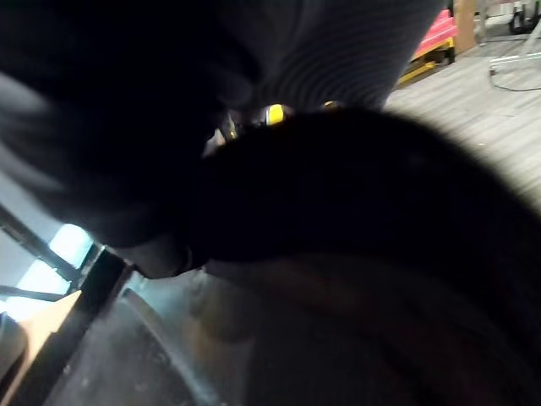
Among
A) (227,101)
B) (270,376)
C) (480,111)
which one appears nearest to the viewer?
(227,101)

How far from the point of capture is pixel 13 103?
66mm

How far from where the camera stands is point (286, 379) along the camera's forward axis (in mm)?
95

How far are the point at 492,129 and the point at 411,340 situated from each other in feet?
4.385

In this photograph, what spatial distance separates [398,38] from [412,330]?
0.279 ft

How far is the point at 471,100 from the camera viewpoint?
4.135 ft

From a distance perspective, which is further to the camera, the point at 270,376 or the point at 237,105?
the point at 270,376

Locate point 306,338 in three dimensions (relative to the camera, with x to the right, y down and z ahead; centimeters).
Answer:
(1.9, 4.8, 10.3)

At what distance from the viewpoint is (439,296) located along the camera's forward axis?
0.087 meters

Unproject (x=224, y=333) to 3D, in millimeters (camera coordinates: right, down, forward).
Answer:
(-14, 51, 115)

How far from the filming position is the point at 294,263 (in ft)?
0.340

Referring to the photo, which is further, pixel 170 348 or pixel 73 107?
pixel 170 348

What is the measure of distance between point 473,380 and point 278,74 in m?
0.097

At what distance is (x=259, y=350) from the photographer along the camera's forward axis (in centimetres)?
11.2

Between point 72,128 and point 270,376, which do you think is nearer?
point 72,128

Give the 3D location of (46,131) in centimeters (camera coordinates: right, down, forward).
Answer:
(-5.6, -2.2, 7.0)

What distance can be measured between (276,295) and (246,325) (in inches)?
0.77

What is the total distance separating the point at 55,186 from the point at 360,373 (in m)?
0.112

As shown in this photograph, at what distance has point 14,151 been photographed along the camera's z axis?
0.077 metres

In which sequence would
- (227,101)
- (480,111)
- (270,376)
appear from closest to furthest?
(227,101) < (270,376) < (480,111)

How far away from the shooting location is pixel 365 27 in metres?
0.059

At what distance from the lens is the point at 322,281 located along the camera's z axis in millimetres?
103
